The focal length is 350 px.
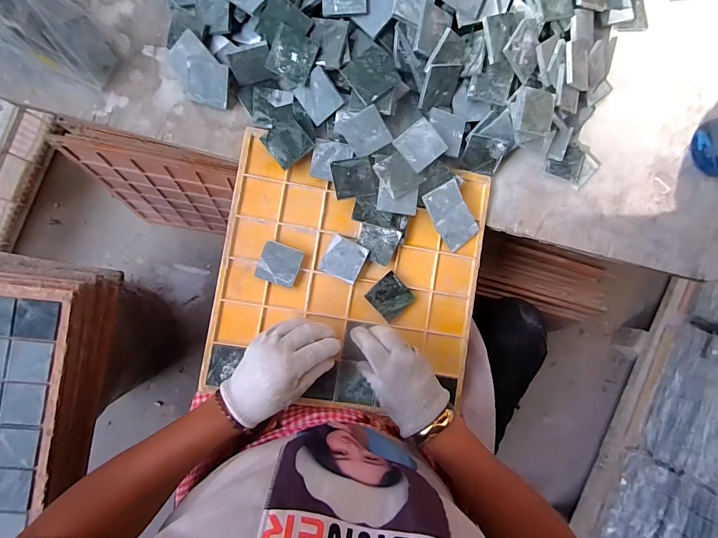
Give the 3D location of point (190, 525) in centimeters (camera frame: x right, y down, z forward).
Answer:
(-12.1, 18.4, 25.1)

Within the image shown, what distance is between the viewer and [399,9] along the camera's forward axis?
0.382 metres

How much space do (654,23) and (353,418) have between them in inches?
27.34

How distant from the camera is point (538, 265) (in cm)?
61.8

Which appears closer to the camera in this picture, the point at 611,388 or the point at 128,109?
the point at 128,109

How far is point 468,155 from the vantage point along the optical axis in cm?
45.1

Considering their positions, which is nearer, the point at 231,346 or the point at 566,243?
the point at 231,346

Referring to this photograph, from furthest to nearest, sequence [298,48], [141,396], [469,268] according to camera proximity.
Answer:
[141,396]
[469,268]
[298,48]

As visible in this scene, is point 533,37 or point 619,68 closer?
point 533,37

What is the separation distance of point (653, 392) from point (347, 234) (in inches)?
36.94

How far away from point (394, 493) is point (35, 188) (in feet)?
3.220

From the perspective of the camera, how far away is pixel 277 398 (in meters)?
0.352

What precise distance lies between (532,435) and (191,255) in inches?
39.98

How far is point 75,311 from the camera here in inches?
17.81

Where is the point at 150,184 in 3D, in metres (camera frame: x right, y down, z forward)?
(-0.399, -0.163, 0.671)

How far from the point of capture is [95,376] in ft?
1.604

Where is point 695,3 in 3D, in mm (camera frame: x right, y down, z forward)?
(498, -393, 518)

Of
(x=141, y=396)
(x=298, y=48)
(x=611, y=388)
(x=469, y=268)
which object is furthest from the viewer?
(x=611, y=388)

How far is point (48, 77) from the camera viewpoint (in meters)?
0.408

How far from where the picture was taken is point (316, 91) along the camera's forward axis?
416 mm

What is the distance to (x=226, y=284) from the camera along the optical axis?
1.417ft

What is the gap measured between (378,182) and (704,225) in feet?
1.572

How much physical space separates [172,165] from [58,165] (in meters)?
0.463
